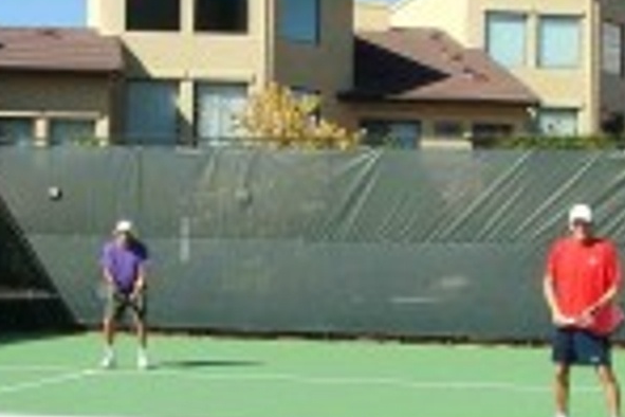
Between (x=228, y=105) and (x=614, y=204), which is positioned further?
(x=228, y=105)

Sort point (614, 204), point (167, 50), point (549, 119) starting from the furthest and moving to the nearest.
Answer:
point (549, 119) > point (167, 50) > point (614, 204)

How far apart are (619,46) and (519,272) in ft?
88.5

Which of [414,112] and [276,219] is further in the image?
[414,112]

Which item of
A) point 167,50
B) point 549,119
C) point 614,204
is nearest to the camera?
point 614,204

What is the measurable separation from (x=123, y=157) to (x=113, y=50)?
12575 mm

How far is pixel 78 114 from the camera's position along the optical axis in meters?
33.3

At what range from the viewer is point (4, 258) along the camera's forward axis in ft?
71.0

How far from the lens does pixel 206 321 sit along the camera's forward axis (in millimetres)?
20840

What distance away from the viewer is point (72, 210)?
21.3 m

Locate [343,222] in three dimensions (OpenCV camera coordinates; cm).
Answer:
(35, 16, 2057)

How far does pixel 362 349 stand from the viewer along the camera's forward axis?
770 inches

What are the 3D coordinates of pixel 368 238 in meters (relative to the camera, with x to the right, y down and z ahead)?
(0.64, 0.34, 20.47)

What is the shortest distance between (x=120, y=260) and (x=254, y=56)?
18.2m

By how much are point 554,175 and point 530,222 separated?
59 centimetres

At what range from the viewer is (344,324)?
20.5m

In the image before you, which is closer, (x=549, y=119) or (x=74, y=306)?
(x=74, y=306)

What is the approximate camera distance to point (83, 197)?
21341mm

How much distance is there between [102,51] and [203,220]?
13.2m

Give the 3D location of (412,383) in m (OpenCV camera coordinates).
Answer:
(0.90, 1.56, 15.96)

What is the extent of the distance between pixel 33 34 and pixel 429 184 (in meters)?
17.2

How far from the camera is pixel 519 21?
4418 centimetres

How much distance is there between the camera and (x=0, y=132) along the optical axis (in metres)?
33.4
